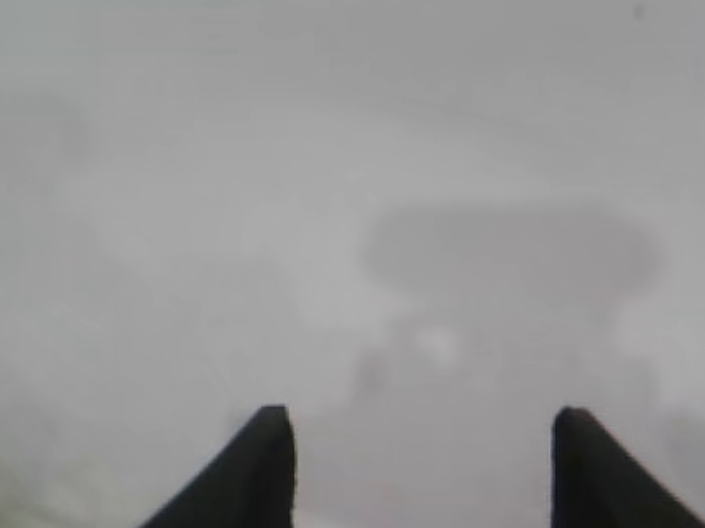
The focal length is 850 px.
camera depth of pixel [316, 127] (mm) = 295
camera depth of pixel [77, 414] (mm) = 300
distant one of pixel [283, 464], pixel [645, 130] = pixel [645, 130]
